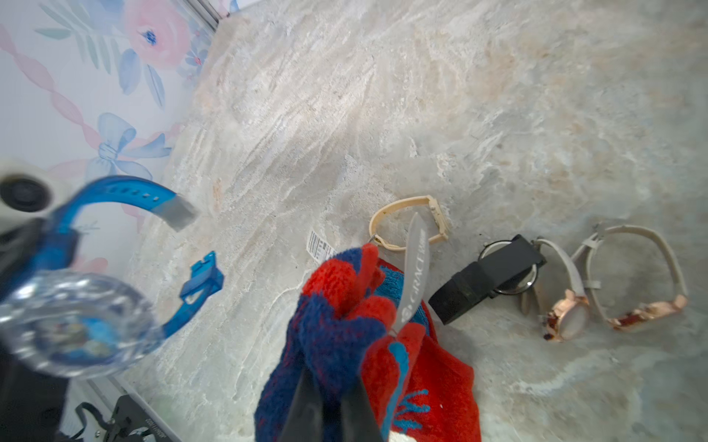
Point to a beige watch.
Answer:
[406,225]

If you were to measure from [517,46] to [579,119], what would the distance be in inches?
3.81

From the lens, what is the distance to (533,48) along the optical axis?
0.243 metres

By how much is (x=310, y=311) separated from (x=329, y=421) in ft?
0.088

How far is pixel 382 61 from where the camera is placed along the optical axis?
327 millimetres

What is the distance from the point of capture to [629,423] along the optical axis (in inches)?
6.17

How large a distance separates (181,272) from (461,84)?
46.2 cm

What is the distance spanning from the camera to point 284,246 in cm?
31.9

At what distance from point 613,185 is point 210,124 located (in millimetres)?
567

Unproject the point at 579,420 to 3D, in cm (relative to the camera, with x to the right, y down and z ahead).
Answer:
(16.2, 12.5, 16.6)

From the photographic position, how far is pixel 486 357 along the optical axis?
7.78 inches

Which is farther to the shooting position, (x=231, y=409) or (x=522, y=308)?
(x=231, y=409)

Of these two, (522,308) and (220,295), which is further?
(220,295)

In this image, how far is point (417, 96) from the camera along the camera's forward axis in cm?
28.9

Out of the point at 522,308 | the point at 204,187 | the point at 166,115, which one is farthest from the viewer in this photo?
the point at 166,115

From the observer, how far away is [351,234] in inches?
11.07

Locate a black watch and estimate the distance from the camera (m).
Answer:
(494,275), 0.178 m

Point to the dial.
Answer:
[73,325]

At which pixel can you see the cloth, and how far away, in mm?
(336, 306), 80 mm

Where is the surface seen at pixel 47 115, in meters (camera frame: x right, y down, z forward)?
(-0.496, -0.169, 0.422)

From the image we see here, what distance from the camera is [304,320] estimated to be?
76mm
